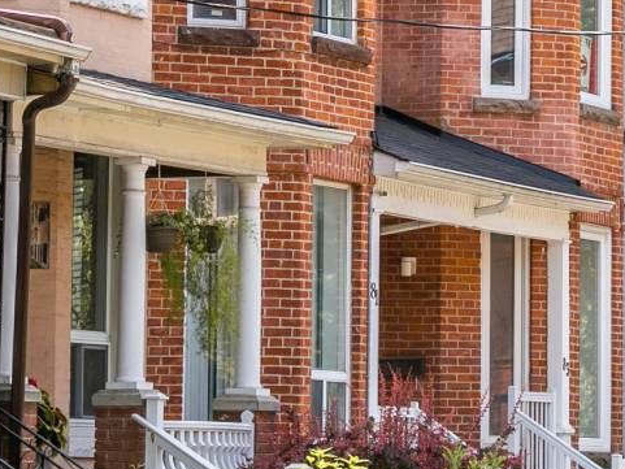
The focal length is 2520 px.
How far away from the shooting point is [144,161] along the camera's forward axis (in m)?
19.1

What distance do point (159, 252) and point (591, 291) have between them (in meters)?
7.07

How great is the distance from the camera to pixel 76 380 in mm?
20571

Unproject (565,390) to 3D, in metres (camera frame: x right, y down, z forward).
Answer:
(2.54, 1.56, 25.26)

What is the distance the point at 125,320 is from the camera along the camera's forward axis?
1924 centimetres

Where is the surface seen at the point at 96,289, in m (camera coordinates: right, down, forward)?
(-1.77, 0.45, 20.83)

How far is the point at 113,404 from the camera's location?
18961mm

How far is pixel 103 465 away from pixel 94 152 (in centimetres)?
236

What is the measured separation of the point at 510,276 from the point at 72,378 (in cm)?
683

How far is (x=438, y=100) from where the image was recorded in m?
25.7

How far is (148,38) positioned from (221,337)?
2.74m

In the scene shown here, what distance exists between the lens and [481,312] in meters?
25.1

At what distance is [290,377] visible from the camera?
21634 mm

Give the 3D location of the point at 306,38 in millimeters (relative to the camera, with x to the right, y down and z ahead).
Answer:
(-55, -1689, 21746)

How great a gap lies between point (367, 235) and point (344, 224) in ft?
0.74

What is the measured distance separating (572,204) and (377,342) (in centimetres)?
267

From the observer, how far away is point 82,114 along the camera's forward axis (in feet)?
59.6

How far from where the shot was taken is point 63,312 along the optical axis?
781 inches
